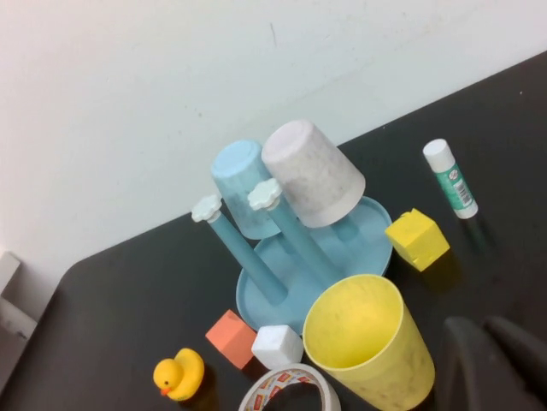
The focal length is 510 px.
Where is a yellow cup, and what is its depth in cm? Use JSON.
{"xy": [370, 342], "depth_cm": 35.8}
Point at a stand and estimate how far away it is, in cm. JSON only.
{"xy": [285, 280], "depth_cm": 49.5}
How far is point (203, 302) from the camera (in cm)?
55.3
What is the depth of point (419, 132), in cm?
54.5
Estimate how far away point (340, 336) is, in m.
0.357
